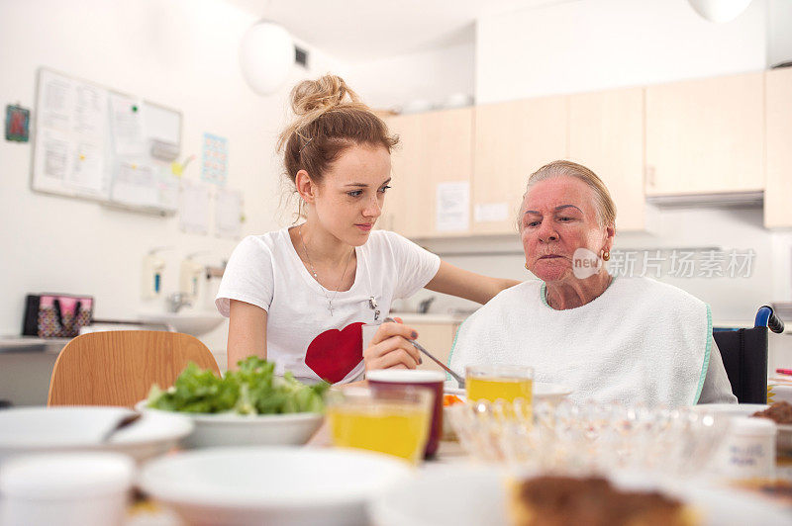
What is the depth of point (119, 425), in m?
0.684
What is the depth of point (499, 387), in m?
0.938
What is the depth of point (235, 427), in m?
0.723
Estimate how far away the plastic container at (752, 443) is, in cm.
70.2
